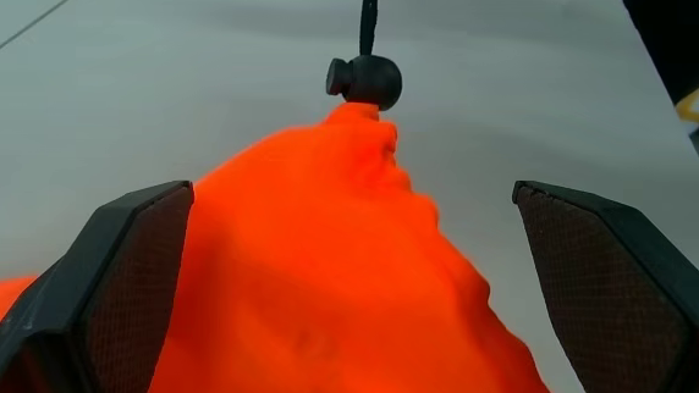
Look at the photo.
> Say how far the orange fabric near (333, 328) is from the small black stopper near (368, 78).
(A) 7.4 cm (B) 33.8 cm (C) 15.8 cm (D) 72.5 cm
A
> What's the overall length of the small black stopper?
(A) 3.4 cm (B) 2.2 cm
B
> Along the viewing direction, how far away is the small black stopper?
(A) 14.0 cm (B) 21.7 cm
A
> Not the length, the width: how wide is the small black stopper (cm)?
1.4 cm
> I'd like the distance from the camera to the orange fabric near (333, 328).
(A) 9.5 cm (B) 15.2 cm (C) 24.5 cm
A
